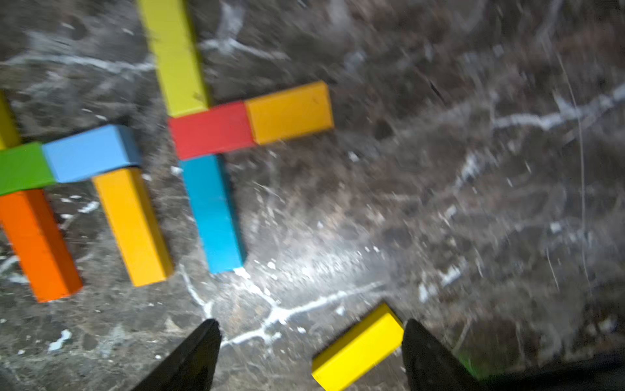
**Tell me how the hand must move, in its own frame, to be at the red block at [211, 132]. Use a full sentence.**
The displacement from the fingertips to the red block at [211, 132] in the end-effector frame is 76mm to the left, 56mm up and 107mm forward.

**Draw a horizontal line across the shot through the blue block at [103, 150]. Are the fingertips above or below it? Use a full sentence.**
In the shot, the fingertips are below the blue block at [103, 150].

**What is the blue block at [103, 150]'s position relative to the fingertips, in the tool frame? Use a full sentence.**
For the jaws to reach the blue block at [103, 150], they need to travel 161mm to the left, 44mm up and 103mm forward.

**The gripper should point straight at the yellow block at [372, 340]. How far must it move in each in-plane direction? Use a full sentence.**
For the TCP to aim directly at the yellow block at [372, 340], the required in-plane correction is 54mm to the right and 102mm down.

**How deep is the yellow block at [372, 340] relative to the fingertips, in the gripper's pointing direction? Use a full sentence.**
Only counting the approach direction, the yellow block at [372, 340] is forward of the fingertip plane by 60mm.

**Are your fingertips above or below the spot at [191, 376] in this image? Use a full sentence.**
In the image, the fingertips are above the spot at [191, 376].

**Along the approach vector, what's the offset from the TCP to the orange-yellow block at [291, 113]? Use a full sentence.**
Along the gripper's pointing direction, the orange-yellow block at [291, 113] lies ahead of the fingertips by 111mm.

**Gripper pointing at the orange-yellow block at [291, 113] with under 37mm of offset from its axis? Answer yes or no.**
No.

